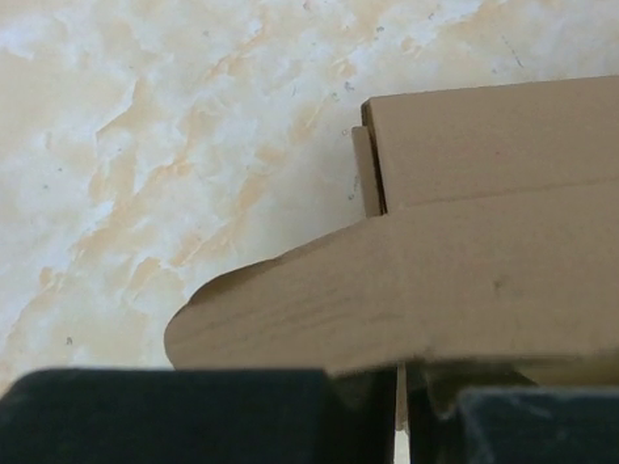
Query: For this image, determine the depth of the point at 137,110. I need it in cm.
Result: Approx. 23.5 centimetres.
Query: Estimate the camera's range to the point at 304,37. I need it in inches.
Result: Approx. 9.1 inches.
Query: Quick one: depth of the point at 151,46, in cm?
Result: Approx. 23.7 centimetres.
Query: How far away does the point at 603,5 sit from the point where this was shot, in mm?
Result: Approx. 222 millimetres.
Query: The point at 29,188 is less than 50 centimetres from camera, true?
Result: Yes.
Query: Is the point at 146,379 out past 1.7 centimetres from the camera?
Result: Yes.
